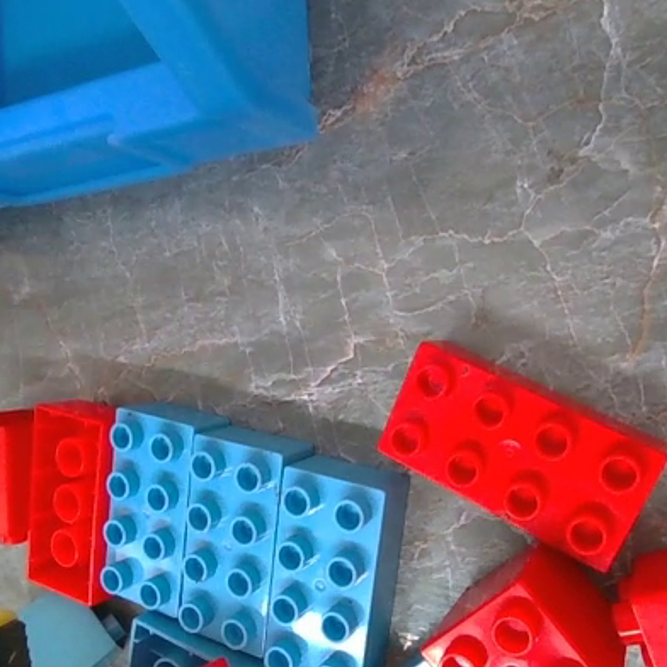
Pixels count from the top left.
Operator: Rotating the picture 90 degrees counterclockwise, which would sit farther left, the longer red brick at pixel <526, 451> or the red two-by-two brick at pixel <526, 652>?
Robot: the longer red brick
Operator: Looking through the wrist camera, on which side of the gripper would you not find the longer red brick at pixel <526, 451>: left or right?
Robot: left
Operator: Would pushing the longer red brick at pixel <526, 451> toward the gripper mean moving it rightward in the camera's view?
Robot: no
